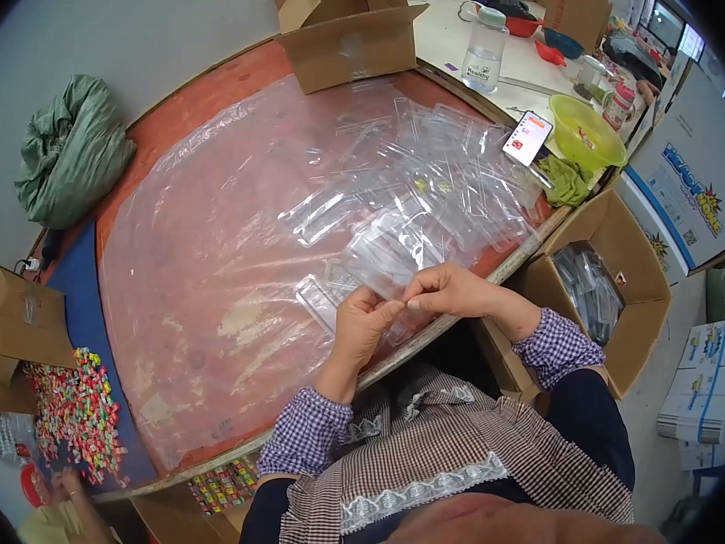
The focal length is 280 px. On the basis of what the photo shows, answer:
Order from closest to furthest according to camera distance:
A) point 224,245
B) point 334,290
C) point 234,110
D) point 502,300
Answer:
point 502,300, point 334,290, point 224,245, point 234,110

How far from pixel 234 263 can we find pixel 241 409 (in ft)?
0.86

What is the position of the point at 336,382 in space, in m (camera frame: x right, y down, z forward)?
(-0.031, 0.139, 0.330)

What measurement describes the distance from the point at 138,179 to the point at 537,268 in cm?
100.4

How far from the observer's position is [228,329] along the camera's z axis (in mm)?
439

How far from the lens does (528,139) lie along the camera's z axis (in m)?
0.50

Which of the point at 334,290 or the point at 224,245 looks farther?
the point at 224,245

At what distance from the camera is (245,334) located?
1.424 ft

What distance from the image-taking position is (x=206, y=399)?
15.75 inches

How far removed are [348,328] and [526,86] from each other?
0.83m

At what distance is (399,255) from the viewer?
1.457 feet

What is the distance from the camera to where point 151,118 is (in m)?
0.69

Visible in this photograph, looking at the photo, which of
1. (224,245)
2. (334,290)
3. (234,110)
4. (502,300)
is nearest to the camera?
(502,300)

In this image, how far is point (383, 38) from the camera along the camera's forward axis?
49.2cm

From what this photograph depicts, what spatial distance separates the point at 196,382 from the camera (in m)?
0.41

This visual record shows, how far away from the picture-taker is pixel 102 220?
550 millimetres

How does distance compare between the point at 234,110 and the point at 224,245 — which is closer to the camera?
the point at 224,245

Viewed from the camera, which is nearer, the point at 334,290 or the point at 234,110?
the point at 334,290

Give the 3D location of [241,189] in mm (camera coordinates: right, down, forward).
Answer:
(-255, -175, 531)

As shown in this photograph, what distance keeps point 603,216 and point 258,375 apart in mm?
848

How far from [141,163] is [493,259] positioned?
96.7 centimetres

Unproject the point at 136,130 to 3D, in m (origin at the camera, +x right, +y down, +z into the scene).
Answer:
(-0.847, -0.538, 0.687)

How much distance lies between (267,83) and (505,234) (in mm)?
759
